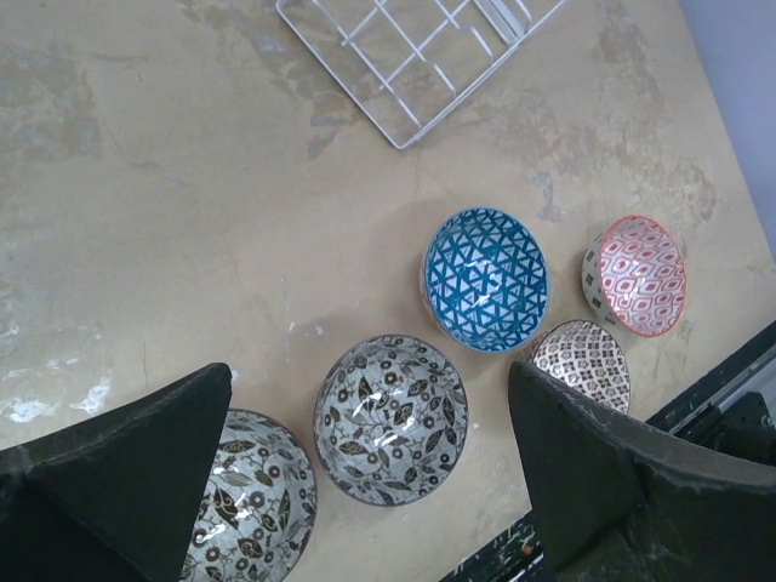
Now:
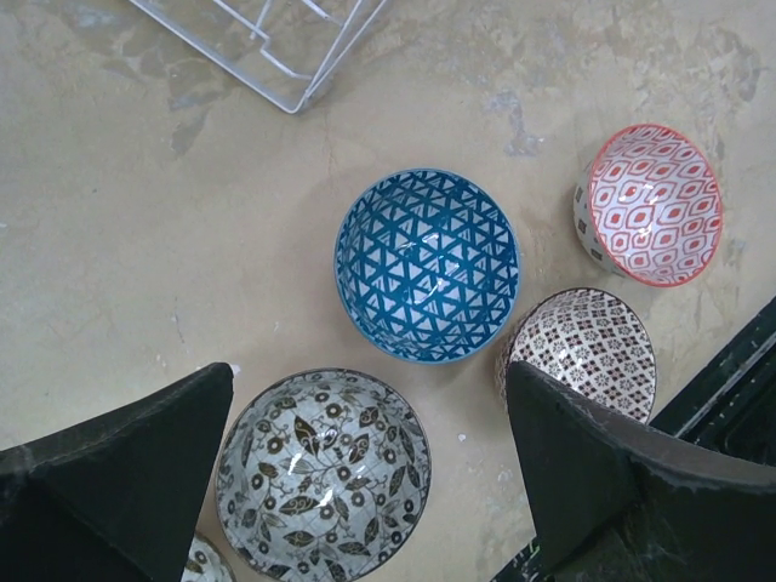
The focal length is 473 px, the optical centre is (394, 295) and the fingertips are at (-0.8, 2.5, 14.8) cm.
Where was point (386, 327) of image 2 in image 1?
[441, 322]
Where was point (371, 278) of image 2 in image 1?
[434, 283]
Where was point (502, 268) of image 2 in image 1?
[533, 295]
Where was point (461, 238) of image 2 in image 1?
[503, 269]
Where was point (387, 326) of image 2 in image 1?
[441, 321]
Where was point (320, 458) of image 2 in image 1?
[372, 416]
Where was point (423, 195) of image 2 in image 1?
[485, 230]
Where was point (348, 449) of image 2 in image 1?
[394, 412]
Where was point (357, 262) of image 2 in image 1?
[428, 268]
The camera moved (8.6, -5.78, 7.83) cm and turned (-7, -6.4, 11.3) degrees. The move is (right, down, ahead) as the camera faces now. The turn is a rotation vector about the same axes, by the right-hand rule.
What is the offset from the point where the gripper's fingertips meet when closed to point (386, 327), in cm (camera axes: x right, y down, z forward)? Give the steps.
Match in image 1: (441, 322)
Lens distortion: small
Corrected for the turn = (441, 322) rotated by (7, 6.4, -11.3) degrees = (494, 249)
Parallax in x = 494 − 386 = 108 px
Pixels from centre = 494 − 394 = 100 px
Depth = (focal length × move right − pixels from centre × move ahead) / parallax = (473 × 8.6 − 100 × 7.83) / 108 = (4067.8 − 783) / 108 = 3284.8 / 108 = 30.4 cm
Right of the camera = (x − centre x) × depth / focal length = (386 − 394) × 30.4 / 473 = -0.5 cm
Down from the camera = (y − centre y) × depth / focal length = (327 − 295) × 30.4 / 473 = 2.1 cm
From the fingertips = (right, down, depth) − fingertips = (-0.5, 2.1, 30.4) − (-0.8, 2.5, 14.8) = (0.3, -0.4, 15.6) cm
Between the fingers? no
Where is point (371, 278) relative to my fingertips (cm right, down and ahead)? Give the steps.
Match in image 1: (434, 283)
Lens distortion: small
Corrected for the turn = (434, 283) rotated by (7, 6.4, -11.3) degrees = (479, 211)
Parallax in x = 479 − 371 = 108 px
Pixels from centre = 479 − 394 = 85 px
Depth = (focal length × move right − pixels from centre × move ahead) / parallax = (473 × 8.6 − 85 × 7.83) / 108 = (4067.8 − 665.55) / 108 = 3402.25 / 108 = 31.5 cm
Right of the camera = (x − centre x) × depth / focal length = (371 − 394) × 31.5 / 473 = -1.5 cm
Down from the camera = (y − centre y) × depth / focal length = (278 − 295) × 31.5 / 473 = -1.1 cm
From the fingertips = (right, down, depth) − fingertips = (-1.5, -1.1, 31.5) − (-0.8, 2.5, 14.8) = (-0.7, -3.6, 16.7) cm
Between the fingers? no
